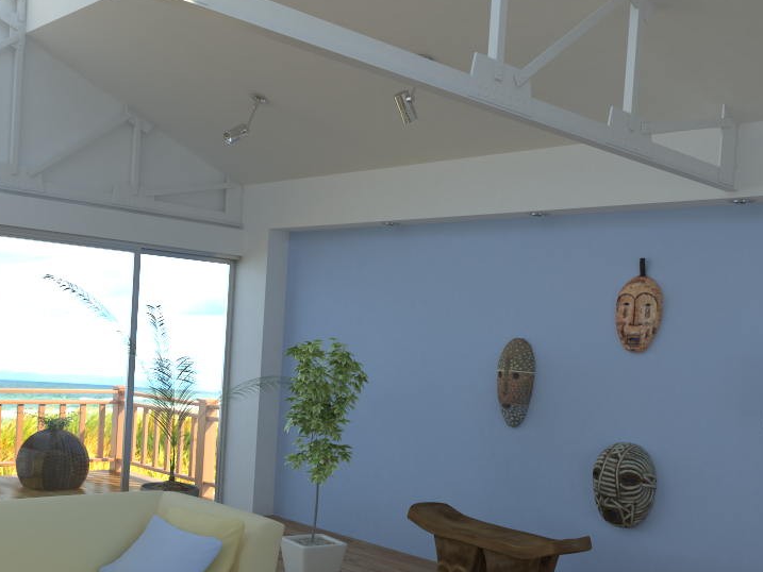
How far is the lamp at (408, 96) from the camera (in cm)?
486.8
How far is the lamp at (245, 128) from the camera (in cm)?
586.3
